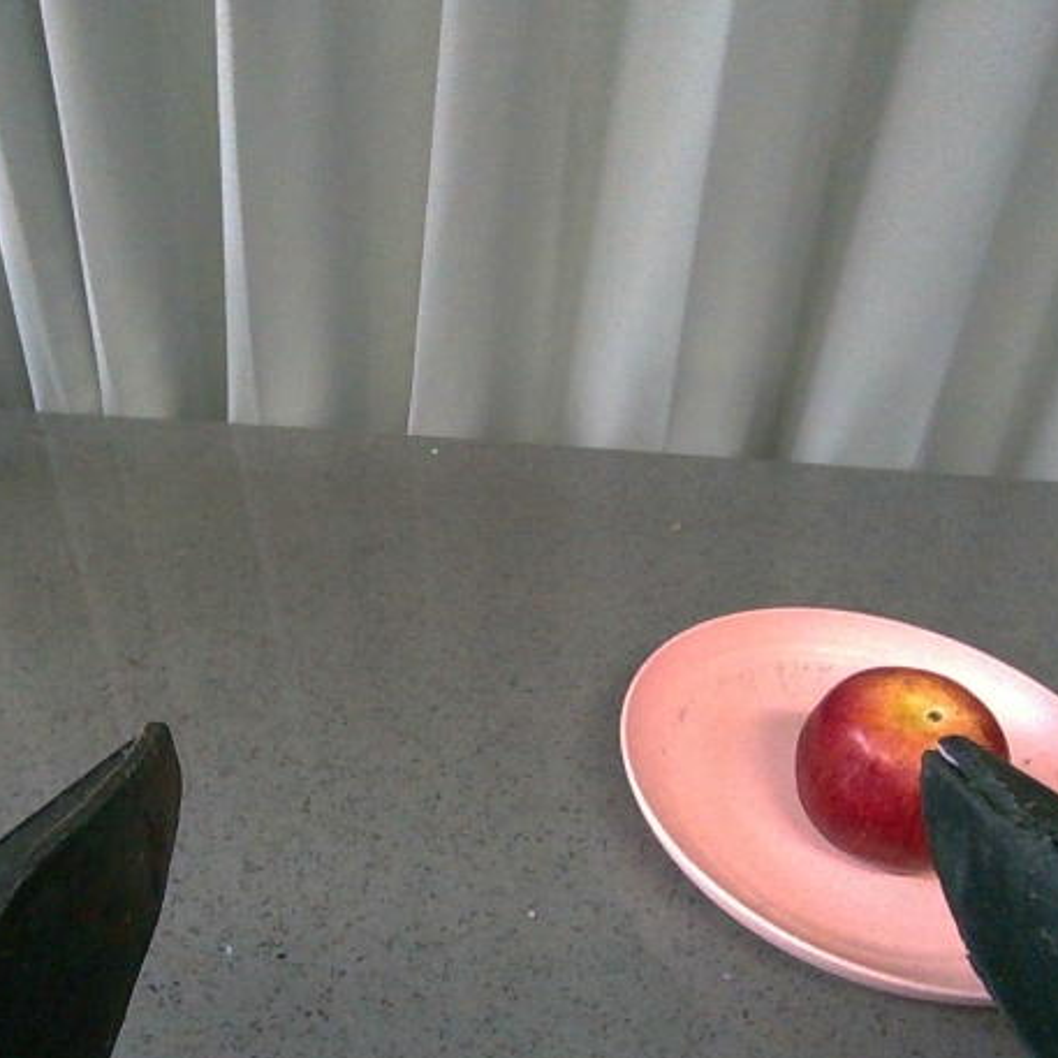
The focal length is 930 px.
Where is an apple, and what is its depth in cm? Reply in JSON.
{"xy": [867, 735], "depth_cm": 36.1}
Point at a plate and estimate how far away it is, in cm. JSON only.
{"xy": [718, 704], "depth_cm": 46.5}
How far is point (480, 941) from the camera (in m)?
0.354
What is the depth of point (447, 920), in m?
0.362
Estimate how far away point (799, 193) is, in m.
0.619
